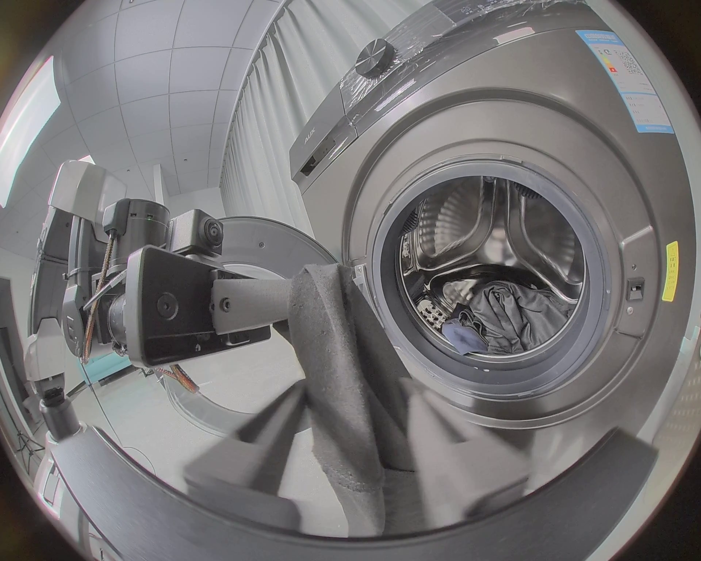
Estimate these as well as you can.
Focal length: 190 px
Query: Range to the spot at (480, 235)? Reply in plain English.
Result: The camera is 15.9 inches from the spot at (480, 235).
Query: Check: the spot at (448, 155) nearer than 10 inches to camera?
Result: Yes
Query: What is the distance between the camera and the spot at (201, 168)? Reply in plain English.
Result: That's 109.0 inches.
Query: Estimate the depth separation of the spot at (300, 121) relative to the spot at (194, 217). Reply in plain English.
Result: By about 35.9 inches.
Query: Looking at this photo, what's the depth of the spot at (478, 327)? Reply in plain English.
Result: I'd estimate 13.5 inches.
Query: How far off is the spot at (294, 175) from whoever took this picture? Reply in plain English.
Result: That's 15.0 inches.
Query: Using depth, how far is the spot at (448, 155) from the spot at (194, 217)? Reply in plain English.
Result: Roughly 9.7 inches in a straight line.
Query: how far between the spot at (478, 327) and the spot at (480, 235)
Reply in plain English.
Result: Best guess: 8.8 inches.
